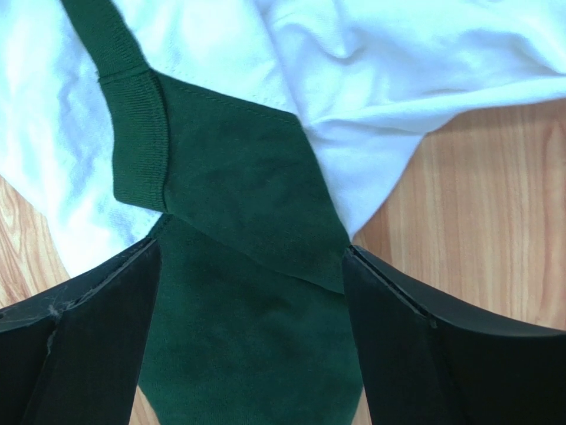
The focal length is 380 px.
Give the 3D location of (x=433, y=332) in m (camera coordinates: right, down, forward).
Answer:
(0.029, 0.023, 0.077)

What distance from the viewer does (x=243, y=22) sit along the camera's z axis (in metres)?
0.156

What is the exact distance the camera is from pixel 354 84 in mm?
167

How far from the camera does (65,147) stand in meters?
0.172

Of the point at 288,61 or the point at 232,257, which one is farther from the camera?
the point at 232,257

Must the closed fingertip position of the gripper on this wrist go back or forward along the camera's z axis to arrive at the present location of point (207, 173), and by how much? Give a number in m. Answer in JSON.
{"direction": "forward", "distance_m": 0.028}

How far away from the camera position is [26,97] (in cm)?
16.6

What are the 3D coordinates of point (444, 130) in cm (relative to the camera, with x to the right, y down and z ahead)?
(7.8, -4.0, 19.2)

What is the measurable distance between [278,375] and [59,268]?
13.4 cm

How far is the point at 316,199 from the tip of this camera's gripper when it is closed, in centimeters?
5.0

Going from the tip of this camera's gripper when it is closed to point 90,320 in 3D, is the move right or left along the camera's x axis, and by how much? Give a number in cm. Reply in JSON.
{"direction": "left", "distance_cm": 3.2}

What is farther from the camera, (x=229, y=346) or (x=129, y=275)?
(x=229, y=346)

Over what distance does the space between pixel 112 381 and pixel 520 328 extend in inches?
3.84

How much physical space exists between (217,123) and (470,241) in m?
0.145

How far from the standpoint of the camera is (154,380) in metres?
0.203

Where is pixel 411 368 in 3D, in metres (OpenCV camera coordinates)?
(0.029, 0.035, 0.088)

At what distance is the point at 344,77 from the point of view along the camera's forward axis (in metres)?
0.166

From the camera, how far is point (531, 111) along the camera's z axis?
19.1 cm

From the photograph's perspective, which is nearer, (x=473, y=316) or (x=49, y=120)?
(x=473, y=316)

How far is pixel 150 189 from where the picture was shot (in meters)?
0.178

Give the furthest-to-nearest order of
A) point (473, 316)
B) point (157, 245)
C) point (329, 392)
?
point (329, 392) > point (157, 245) > point (473, 316)

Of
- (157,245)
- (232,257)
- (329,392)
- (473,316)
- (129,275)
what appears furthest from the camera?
(329,392)

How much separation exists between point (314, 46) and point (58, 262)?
17.1cm

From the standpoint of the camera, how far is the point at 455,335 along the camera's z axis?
7.0 centimetres

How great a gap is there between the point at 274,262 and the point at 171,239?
0.173 ft

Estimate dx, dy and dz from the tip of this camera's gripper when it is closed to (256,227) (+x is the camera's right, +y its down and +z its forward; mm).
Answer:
(0, -9, 34)

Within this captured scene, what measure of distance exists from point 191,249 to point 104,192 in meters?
0.052
